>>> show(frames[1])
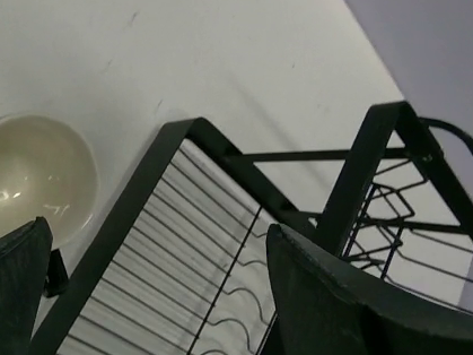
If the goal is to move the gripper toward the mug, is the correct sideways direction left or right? left
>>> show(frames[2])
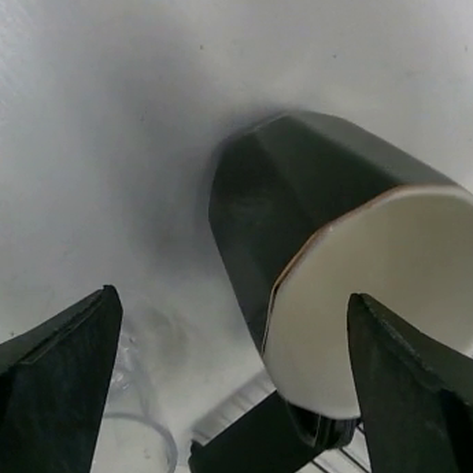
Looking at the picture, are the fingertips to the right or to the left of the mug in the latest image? left
